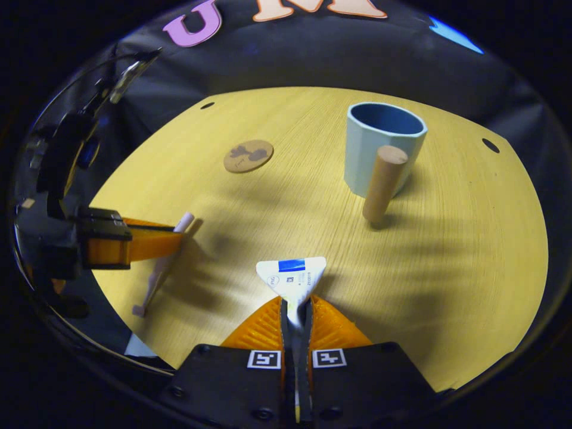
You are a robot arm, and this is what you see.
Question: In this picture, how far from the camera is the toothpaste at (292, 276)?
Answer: 13.0 centimeters.

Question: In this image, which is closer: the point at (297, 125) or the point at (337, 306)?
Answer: The point at (337, 306).

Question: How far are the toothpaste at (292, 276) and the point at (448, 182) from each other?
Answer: 25.1 centimeters.

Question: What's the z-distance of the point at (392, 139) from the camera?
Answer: 11.9 centimeters.

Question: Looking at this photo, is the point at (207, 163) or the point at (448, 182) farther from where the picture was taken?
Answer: The point at (207, 163).

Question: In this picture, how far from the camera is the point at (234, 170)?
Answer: 27.0 centimeters.

